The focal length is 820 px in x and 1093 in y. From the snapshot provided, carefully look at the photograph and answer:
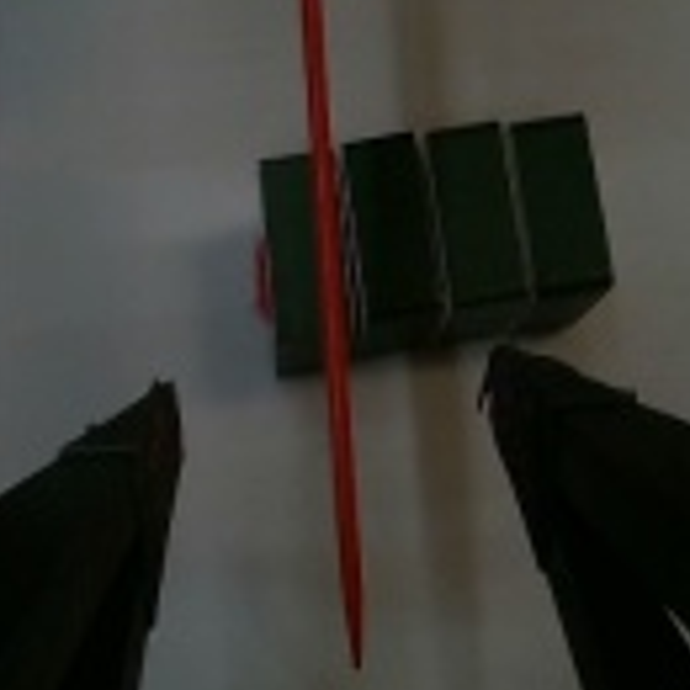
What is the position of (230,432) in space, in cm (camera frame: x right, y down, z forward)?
(-3.4, 1.9, 24.6)

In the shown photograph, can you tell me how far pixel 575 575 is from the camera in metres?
0.120

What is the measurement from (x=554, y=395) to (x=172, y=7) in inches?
7.70

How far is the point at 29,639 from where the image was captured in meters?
0.085

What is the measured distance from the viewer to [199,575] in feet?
0.785

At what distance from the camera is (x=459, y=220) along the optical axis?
0.217 m

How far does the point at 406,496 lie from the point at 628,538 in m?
0.150

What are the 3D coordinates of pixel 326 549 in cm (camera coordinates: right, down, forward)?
(-0.6, 4.4, 24.2)

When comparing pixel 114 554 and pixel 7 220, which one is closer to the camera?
pixel 114 554

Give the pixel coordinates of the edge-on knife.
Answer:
(321, 119)

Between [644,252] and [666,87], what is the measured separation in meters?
0.045

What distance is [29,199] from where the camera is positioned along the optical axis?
256 millimetres

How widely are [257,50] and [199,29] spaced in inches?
0.81

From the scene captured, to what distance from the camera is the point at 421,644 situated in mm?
238

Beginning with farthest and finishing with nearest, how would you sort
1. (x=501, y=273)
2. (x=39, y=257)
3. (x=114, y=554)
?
(x=39, y=257), (x=501, y=273), (x=114, y=554)

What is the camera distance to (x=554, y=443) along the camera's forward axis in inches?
4.61

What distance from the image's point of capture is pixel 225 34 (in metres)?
0.267

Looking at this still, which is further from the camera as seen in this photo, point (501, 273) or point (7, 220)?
point (7, 220)
